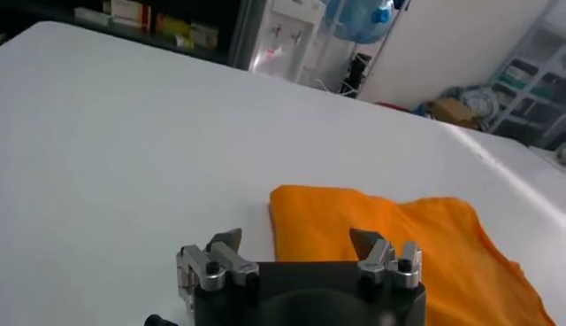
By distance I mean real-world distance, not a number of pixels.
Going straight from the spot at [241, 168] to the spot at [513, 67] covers 284cm.
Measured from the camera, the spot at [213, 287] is 15cm away.
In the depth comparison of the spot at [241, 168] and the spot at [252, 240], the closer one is the spot at [252, 240].
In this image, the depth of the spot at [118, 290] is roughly 19cm.
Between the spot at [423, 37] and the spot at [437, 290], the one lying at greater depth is the spot at [423, 37].
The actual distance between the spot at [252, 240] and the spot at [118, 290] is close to 11cm.
